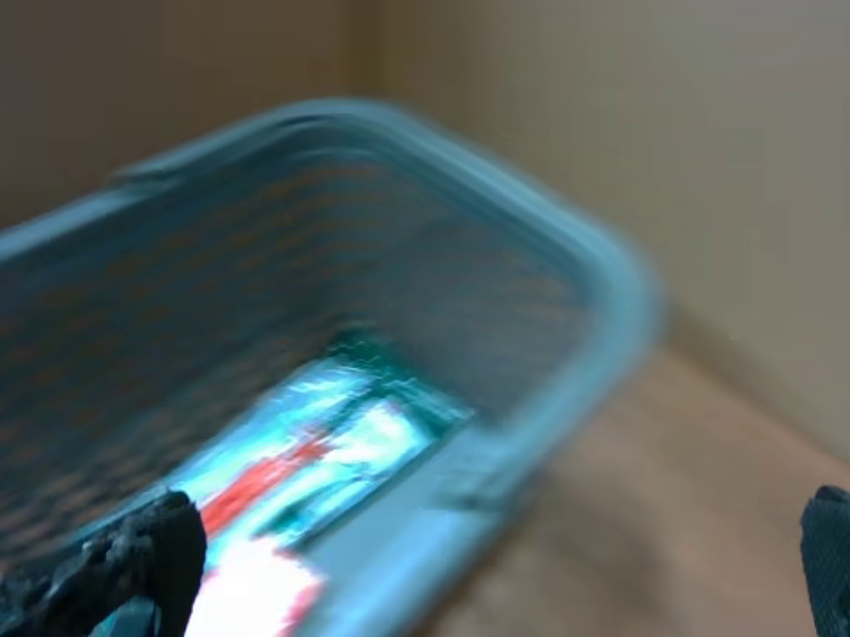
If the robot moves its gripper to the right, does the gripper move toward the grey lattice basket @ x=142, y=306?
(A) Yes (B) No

(B) No

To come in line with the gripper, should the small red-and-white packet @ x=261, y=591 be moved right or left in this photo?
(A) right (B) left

(A) right

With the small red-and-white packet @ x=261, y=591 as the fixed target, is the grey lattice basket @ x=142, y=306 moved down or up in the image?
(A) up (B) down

(B) down

